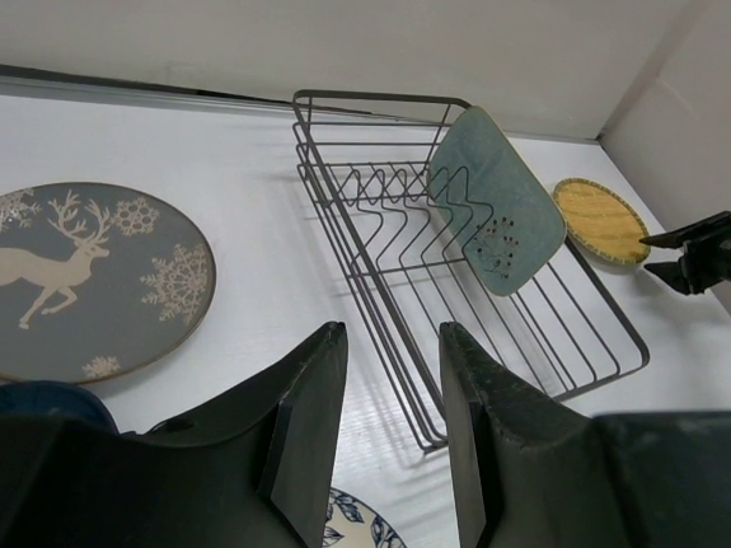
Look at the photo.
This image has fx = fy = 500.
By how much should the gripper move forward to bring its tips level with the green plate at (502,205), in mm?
Roughly 326mm
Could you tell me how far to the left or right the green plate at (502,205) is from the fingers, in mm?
Right by 110mm
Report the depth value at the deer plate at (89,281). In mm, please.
Roughly 428mm
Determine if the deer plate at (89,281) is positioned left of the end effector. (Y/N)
Y
